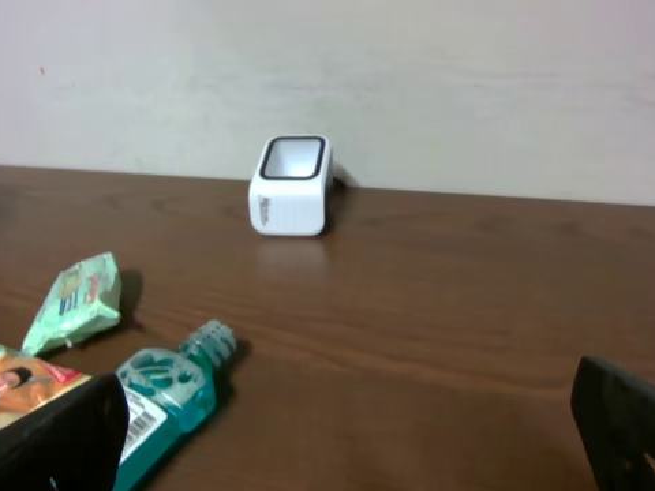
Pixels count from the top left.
depth reading for the plain pale wall @ <521, 82> (m):
0.504
the surface at <219, 127> distance to camera (m):
0.652
nearest to cam (the surface at <541, 83>|the surface at <41, 229>):
surface at <541, 83>
